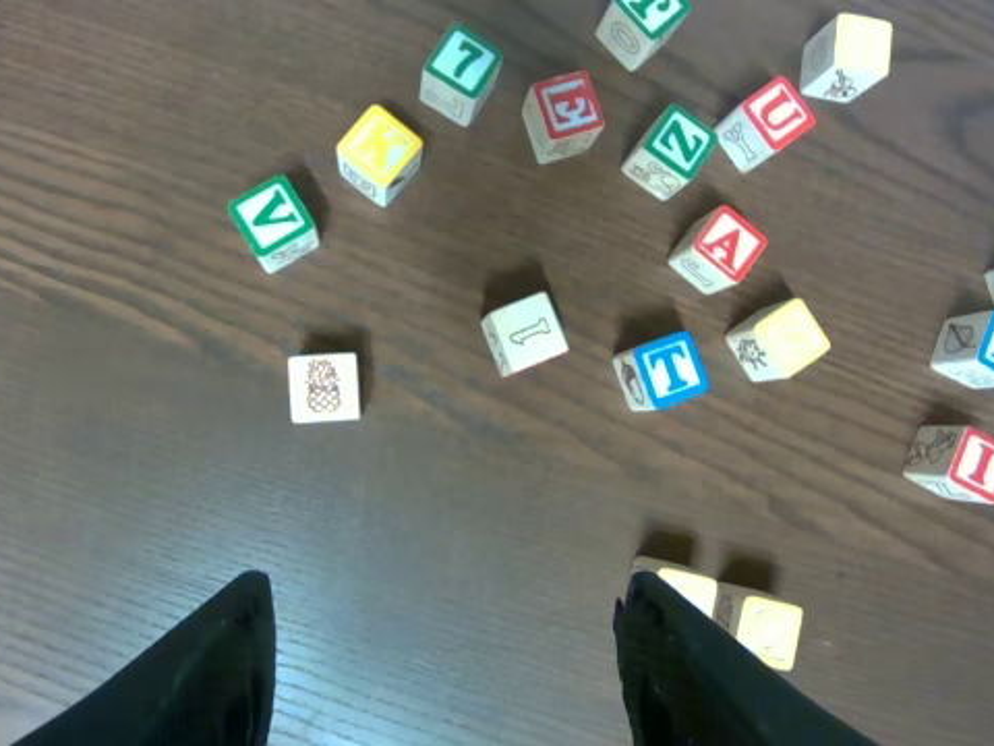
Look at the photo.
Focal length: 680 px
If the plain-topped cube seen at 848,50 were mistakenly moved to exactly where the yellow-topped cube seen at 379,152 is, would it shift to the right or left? Left
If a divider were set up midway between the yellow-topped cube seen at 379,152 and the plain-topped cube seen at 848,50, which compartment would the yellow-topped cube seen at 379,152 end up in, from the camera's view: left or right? Left
